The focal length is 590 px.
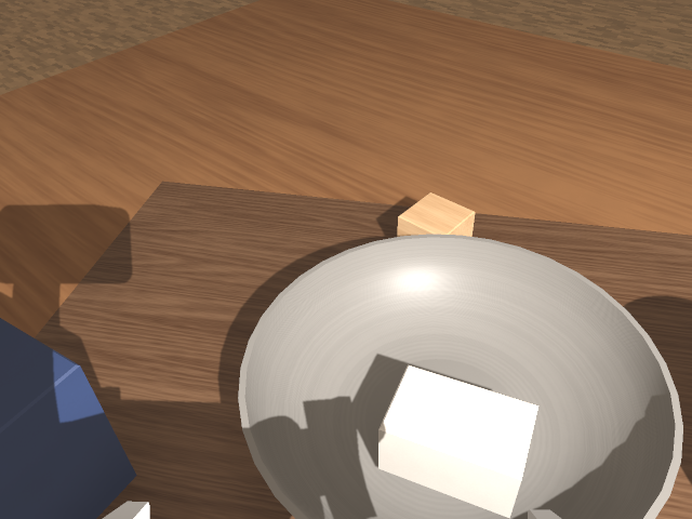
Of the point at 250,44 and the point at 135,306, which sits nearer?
the point at 135,306

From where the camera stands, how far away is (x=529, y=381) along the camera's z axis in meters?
0.309

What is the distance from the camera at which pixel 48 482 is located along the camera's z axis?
0.233m

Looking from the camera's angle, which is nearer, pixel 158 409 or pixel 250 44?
pixel 158 409

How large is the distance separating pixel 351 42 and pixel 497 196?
1.097 feet

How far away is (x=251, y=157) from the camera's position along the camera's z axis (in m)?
0.501

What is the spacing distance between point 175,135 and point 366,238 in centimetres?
23.0

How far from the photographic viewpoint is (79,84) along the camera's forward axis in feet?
2.050

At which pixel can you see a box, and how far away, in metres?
[457,439], 0.245 metres

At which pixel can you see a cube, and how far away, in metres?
[436,217], 0.369 metres

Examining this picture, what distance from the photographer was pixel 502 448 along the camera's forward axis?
0.241m

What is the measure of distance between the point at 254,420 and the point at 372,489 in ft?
0.206

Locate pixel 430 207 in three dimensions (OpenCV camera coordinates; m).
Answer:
(0.054, -0.034, 0.378)

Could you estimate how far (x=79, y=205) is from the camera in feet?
1.494

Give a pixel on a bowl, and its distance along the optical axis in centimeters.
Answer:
[470, 334], 33.1 centimeters

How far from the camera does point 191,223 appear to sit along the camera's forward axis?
43.2 cm

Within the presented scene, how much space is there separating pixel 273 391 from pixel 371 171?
24.4 cm

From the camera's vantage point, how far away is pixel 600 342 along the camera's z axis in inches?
11.66

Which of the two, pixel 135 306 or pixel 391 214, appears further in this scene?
pixel 391 214

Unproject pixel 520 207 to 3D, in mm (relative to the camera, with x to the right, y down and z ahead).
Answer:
(128, -39, 434)
